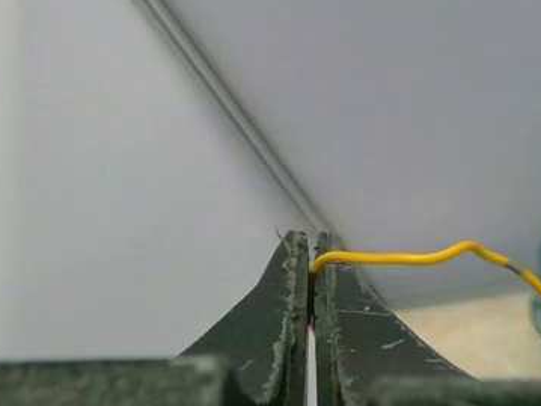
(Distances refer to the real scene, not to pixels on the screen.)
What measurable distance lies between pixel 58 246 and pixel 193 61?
1.201ft

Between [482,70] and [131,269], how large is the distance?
1.739 feet

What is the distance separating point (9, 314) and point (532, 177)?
704mm

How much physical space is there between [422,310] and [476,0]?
20.78 inches

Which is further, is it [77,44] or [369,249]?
[369,249]

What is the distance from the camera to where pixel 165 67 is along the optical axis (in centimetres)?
97.7

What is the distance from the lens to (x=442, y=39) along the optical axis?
83.5cm

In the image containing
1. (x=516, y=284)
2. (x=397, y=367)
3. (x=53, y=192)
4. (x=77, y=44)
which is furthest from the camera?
(x=516, y=284)

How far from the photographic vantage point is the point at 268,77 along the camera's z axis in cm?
99.5

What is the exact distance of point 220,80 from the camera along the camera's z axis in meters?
1.03

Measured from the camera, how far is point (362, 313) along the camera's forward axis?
9.7 centimetres

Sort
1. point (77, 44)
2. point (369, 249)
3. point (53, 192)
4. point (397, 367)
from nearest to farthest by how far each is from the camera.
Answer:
point (397, 367)
point (53, 192)
point (77, 44)
point (369, 249)

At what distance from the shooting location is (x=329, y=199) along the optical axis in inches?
43.96

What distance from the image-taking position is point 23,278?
75.3cm

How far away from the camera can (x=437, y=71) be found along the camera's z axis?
86.9 centimetres

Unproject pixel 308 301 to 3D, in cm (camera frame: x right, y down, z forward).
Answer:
(0.6, 1.5, 10.2)

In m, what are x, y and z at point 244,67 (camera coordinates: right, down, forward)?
(-0.038, -0.210, 1.000)

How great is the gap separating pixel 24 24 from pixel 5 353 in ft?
1.29

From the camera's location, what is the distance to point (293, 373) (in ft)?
0.24

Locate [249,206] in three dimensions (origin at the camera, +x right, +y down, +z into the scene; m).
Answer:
(-0.032, 0.004, 1.057)

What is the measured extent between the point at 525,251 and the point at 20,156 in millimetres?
746

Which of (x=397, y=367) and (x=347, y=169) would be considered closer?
(x=397, y=367)

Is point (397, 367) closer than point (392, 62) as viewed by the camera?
Yes
